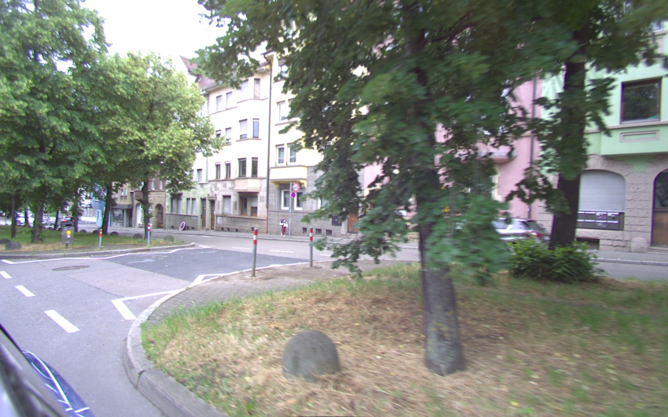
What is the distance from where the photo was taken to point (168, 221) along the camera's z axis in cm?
4012

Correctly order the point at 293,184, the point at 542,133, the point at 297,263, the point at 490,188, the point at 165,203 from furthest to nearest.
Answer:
1. the point at 165,203
2. the point at 293,184
3. the point at 542,133
4. the point at 297,263
5. the point at 490,188

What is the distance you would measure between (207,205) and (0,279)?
2604 cm

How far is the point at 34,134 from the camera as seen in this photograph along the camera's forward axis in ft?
45.2

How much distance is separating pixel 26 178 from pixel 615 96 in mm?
17674

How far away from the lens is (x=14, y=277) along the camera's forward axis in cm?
889

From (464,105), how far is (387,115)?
0.59m

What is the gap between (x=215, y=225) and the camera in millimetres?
33349

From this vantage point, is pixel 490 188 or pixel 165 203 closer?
pixel 490 188

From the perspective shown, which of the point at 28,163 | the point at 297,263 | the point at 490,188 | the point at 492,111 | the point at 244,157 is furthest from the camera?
the point at 244,157

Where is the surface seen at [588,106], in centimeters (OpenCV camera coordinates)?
(241, -91, 321)

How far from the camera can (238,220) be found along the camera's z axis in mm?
30700

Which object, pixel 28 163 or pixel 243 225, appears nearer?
pixel 28 163

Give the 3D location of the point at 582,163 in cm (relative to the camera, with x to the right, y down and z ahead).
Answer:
(254, -43, 347)

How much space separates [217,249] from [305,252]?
4547 mm

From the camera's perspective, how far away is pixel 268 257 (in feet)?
41.9

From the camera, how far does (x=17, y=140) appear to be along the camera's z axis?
13561 millimetres

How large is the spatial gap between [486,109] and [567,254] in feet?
16.3

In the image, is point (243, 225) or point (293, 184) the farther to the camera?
point (243, 225)

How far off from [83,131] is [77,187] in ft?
14.3

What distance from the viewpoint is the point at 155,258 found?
13068 millimetres

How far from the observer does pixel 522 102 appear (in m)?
3.10

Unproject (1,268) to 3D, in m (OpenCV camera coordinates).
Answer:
(-10.00, 1.83, 10.61)
